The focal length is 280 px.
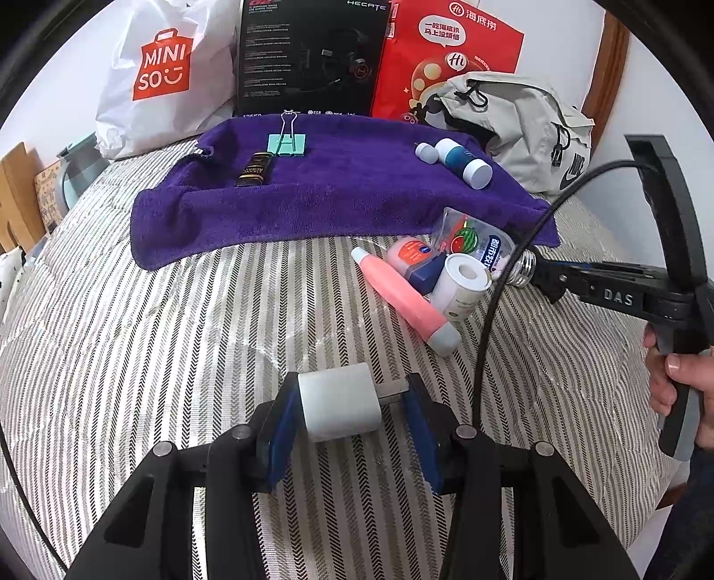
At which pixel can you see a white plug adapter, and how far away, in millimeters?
[338, 402], 97 millimeters

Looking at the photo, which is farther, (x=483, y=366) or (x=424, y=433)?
(x=483, y=366)

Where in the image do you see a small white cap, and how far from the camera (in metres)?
(427,152), 0.286 metres

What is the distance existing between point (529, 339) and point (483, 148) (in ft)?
1.08

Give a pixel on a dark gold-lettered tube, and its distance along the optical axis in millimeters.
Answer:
[255, 168], 218 millimeters

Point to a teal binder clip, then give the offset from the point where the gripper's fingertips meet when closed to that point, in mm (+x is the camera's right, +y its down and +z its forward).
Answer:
(288, 144), offset (-70, -215, 124)

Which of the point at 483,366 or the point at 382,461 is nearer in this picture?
the point at 382,461

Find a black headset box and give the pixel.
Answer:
(313, 58)

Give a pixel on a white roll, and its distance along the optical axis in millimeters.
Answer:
(462, 286), 140 millimeters

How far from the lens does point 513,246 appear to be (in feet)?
0.56

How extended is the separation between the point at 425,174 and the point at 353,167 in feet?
0.27

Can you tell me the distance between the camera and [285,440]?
8.3 cm

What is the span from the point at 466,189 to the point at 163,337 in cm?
31.4

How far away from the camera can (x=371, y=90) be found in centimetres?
32.0

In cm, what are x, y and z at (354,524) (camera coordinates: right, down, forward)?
(0.1, 9.0, 8.9)

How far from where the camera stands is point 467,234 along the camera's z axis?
17.0 cm

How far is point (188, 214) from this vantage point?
0.493 ft

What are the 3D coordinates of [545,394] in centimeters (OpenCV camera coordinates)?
(12.2, 5.4, 13.5)

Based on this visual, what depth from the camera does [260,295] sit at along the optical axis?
154mm

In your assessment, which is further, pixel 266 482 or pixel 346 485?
pixel 346 485

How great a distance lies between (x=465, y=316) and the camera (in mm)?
159

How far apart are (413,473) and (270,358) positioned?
0.09 metres

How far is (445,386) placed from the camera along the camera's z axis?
13.4cm
